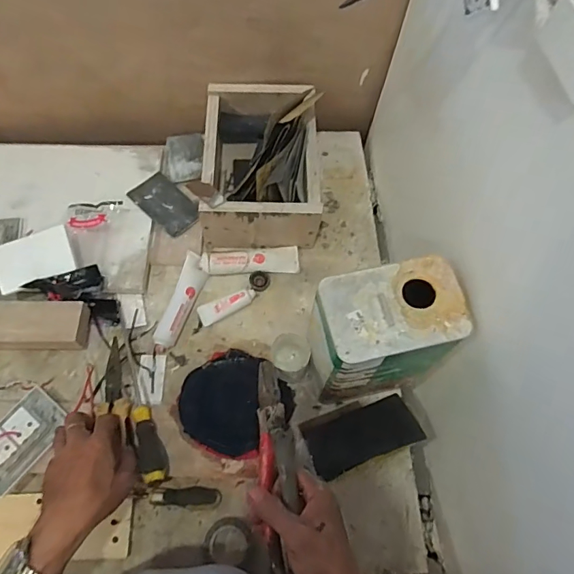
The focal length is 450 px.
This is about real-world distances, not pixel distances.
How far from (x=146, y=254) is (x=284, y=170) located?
27.7 cm

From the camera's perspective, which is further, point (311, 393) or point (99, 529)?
point (311, 393)

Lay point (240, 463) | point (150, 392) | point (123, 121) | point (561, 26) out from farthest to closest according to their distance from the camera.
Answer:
point (123, 121) > point (150, 392) > point (240, 463) > point (561, 26)

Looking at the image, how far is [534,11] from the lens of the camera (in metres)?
0.392

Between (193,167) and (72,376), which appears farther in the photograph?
(193,167)

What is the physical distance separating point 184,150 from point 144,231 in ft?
0.657

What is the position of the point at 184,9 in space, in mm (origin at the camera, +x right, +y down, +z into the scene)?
(-156, -421, 675)

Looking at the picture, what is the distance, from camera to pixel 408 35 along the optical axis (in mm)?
699

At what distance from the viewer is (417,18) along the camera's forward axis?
0.655 meters

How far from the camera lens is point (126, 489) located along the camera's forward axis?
52.7cm

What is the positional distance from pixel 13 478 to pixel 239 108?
69.5cm

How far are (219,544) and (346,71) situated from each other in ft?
2.647

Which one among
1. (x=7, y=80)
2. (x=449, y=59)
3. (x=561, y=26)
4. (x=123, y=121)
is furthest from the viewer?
(x=123, y=121)

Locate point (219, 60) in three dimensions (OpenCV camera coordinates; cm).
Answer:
(-11.5, -38.7, 76.4)

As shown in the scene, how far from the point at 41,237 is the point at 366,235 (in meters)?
0.551

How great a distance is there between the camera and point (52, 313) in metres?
0.679

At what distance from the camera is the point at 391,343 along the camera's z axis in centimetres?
50.4

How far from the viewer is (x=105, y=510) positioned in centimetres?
49.7

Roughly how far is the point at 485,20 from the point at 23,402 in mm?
731

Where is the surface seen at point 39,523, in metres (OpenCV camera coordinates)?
(-0.258, 0.246, 0.472)

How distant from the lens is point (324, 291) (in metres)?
0.532

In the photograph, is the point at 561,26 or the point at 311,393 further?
the point at 311,393

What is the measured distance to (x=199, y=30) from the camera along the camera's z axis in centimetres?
70.8
